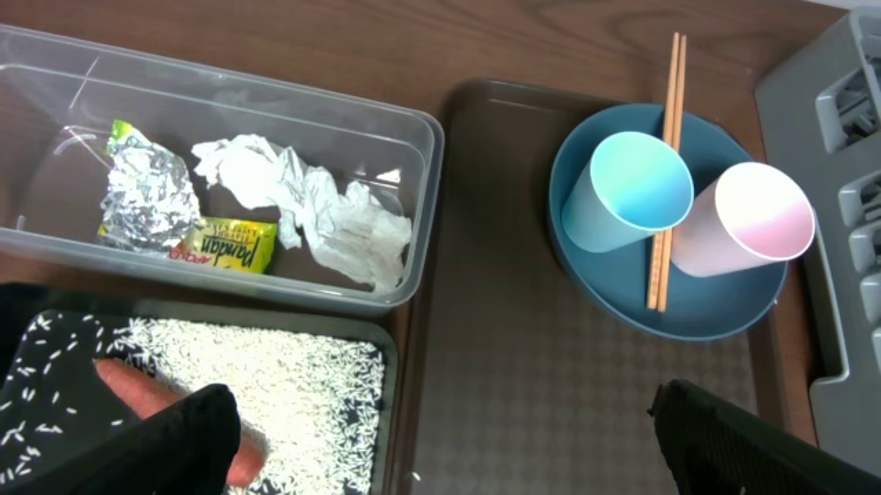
Compared with panning left, does panning the camera right carry more or less chance of the light blue cup near <631, 197> blocking the middle of the view?
Answer:
more
Shifting my gaze from the pink cup near <748, 227> to the foil wrapper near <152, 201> in this shot, do my eyes move left or right?
Answer:
left
If a hook dragged the light blue cup near <631, 197> horizontally until it reached the nearer side edge of the picture, would it move right or left?
Answer:
right
A person stands across from the camera looking straight at it. To that person, is the pink cup near <748, 227> on the left or right side of the foil wrapper?
Answer:
left
